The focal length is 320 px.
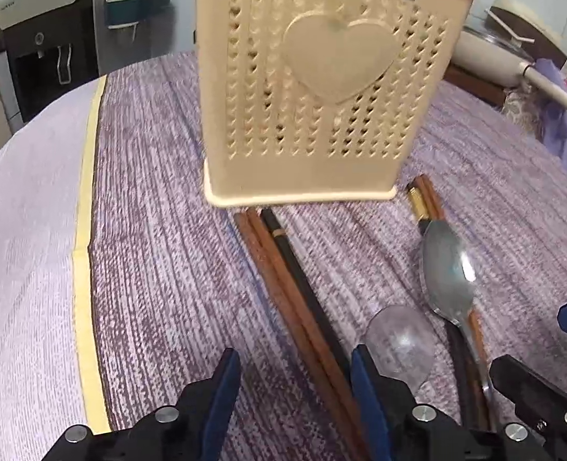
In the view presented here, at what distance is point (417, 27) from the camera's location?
12.4 centimetres

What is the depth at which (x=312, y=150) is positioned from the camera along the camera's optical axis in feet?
0.584

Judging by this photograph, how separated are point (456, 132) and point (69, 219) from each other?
1.279ft

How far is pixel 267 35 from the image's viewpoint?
122mm

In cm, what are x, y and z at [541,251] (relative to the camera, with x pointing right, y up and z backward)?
(21.2, -0.9, -19.9)

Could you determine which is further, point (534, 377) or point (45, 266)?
point (45, 266)

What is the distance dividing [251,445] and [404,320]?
8.8 centimetres

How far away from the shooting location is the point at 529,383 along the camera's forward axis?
0.086 metres

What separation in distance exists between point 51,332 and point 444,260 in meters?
0.204

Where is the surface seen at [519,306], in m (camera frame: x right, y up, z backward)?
(0.151, -0.044, -0.159)

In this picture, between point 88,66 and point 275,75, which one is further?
point 88,66

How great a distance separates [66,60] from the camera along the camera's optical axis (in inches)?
21.10

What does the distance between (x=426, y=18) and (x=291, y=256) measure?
0.144 m

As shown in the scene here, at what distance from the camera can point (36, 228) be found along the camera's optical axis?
170 mm

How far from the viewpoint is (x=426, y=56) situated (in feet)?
0.449

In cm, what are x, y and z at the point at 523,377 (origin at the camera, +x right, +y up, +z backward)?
(9.5, -5.5, -8.9)

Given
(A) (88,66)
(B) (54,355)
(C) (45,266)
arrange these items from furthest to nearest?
(A) (88,66) > (C) (45,266) > (B) (54,355)

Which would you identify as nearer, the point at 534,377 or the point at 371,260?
the point at 534,377

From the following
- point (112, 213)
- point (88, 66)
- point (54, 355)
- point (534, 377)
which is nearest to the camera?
point (534, 377)

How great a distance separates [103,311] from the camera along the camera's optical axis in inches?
5.33

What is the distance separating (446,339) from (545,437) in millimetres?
78

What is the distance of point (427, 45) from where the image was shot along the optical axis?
131 mm
